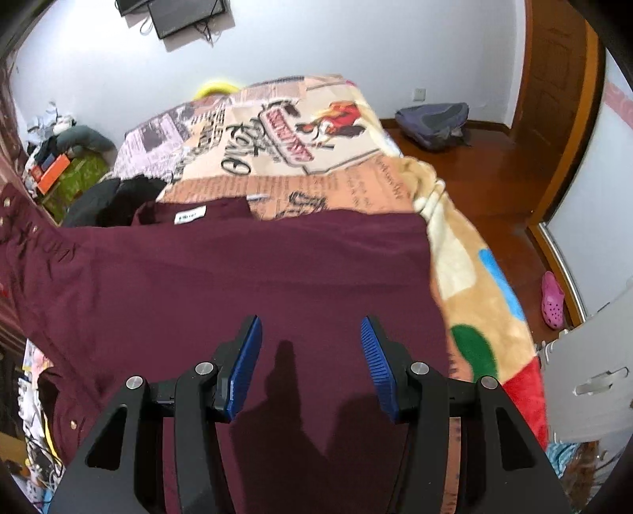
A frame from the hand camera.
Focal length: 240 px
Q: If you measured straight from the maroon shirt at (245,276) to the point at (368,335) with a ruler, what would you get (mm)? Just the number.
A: 102
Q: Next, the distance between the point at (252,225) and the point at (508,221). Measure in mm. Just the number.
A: 1208
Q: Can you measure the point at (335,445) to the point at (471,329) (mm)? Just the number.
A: 151
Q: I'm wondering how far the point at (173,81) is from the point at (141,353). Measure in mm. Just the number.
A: 1574
